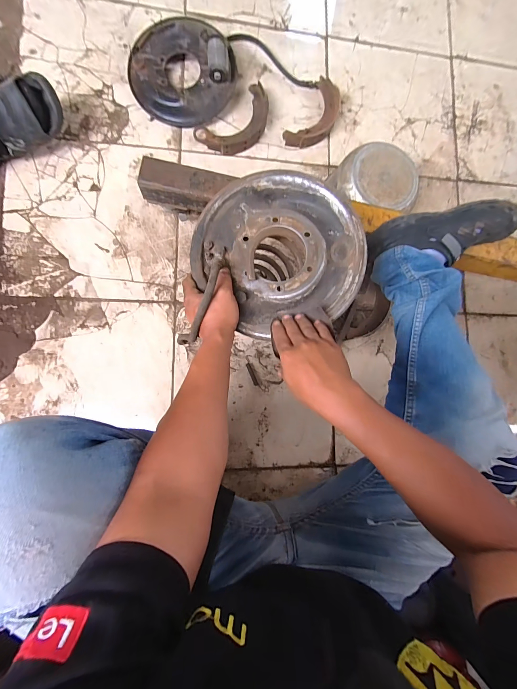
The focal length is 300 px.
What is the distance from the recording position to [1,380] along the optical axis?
2.203 ft

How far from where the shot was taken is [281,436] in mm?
742

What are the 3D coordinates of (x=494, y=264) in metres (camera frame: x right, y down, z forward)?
(0.555, -0.188, 0.703)

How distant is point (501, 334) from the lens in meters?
0.862

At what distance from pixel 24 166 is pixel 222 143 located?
0.480 metres

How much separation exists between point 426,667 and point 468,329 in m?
0.844

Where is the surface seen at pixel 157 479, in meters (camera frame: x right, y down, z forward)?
(-0.092, 0.123, 0.274)

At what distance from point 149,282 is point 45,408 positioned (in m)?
0.372

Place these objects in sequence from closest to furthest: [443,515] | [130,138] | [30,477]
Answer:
[30,477]
[443,515]
[130,138]

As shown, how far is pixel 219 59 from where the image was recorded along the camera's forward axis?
71.5cm

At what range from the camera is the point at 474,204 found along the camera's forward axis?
0.549 metres

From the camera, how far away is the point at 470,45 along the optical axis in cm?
91.9

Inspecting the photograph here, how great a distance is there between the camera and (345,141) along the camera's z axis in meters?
0.845

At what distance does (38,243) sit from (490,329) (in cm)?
122.1

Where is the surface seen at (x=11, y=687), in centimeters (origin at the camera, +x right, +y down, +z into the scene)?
(-13.0, 18.1, 15.8)

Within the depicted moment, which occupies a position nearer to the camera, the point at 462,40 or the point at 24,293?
the point at 24,293

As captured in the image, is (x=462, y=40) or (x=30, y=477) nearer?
(x=30, y=477)

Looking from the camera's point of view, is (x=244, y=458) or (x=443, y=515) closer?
(x=443, y=515)

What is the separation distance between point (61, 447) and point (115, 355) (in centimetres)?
50.7

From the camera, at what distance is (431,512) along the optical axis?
29.8 centimetres

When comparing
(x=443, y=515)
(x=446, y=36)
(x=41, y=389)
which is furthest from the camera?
(x=446, y=36)

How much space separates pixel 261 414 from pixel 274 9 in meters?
1.126

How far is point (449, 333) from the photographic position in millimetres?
513
